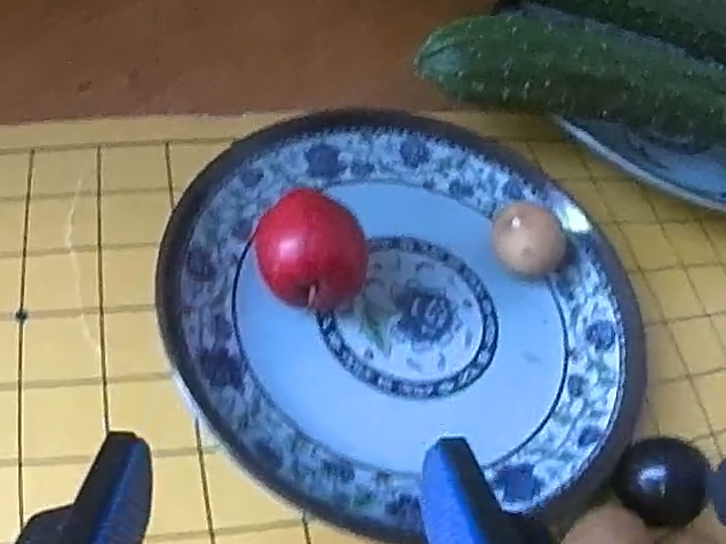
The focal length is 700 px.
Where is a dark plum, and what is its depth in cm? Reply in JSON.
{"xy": [660, 480], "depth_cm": 16.0}
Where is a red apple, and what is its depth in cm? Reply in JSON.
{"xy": [311, 248], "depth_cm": 18.2}
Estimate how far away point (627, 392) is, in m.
0.19
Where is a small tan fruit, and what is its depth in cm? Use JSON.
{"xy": [527, 239], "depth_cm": 20.5}
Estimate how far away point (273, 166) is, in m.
0.23
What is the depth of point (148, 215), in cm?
22.0
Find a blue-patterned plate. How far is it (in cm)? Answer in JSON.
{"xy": [585, 393], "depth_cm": 19.3}
